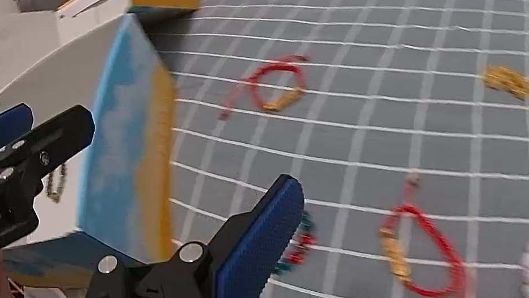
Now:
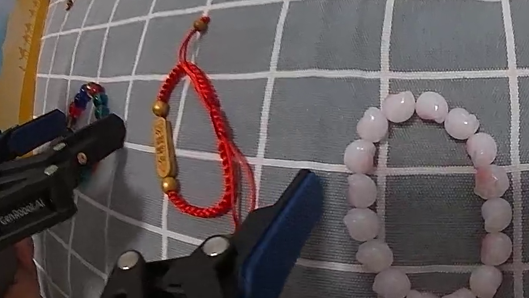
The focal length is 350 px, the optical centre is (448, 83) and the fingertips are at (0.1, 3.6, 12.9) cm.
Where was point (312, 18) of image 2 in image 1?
[492, 189]
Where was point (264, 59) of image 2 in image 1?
[464, 209]
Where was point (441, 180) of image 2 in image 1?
out of view
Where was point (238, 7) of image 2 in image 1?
[439, 175]
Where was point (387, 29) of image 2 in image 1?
out of view
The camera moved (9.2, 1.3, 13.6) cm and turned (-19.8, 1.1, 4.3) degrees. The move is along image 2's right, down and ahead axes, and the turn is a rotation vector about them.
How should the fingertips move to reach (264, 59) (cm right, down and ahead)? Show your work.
Match in image 1: (464, 209)
Lens distortion: too large to triangulate
Estimated depth ≈ 13.6 cm
Right of the camera ≈ -7.9 cm
Down from the camera ≈ -1.0 cm
Offset = (right, down, depth) - fingertips = (-7.9, -1.0, 13.6) - (0.1, 3.6, 12.9) = (-8.0, -4.6, 0.7) cm
Would the fingertips close on that exact spot? no
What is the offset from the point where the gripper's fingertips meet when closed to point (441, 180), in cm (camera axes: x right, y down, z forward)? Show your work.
Match in image 1: out of view, so can't triangulate
Estimated depth ≈ 12.1 cm
Right of the camera = (x - centre x) · depth / focal length = (441 - 448) · 12.1 / 350 = -0.2 cm
Down from the camera = (y - centre y) · depth / focal length = (180 - 83) · 12.1 / 350 = 3.4 cm
Offset = (right, down, depth) - fingertips = (-0.2, 3.4, 12.1) - (0.1, 3.6, 12.9) = (-0.3, -0.2, -0.8) cm
Would the fingertips close on that exact spot? yes
